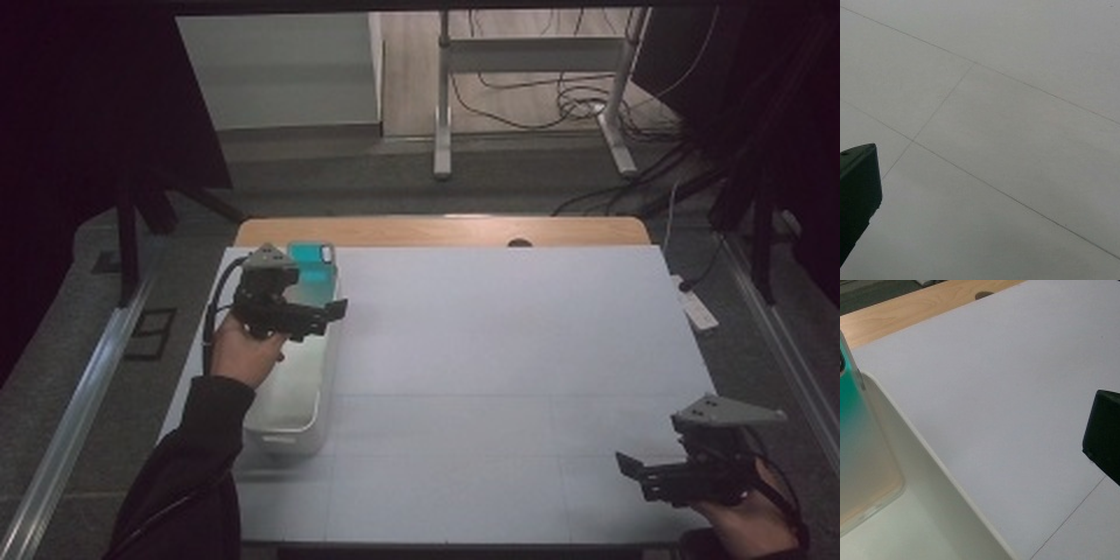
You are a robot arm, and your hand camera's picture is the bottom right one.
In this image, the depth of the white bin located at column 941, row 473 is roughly 14 centimetres.
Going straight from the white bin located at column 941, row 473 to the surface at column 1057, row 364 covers 27 centimetres.
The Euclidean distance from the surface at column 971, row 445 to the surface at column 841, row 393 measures 14 centimetres.
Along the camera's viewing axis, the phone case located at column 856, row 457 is 18 centimetres out.
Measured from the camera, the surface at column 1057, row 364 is 36 centimetres away.
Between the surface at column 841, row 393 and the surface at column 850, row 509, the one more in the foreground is the surface at column 841, row 393.
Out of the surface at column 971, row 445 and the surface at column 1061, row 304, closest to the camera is the surface at column 971, row 445.
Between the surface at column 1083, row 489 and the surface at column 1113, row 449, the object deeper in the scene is the surface at column 1083, row 489.
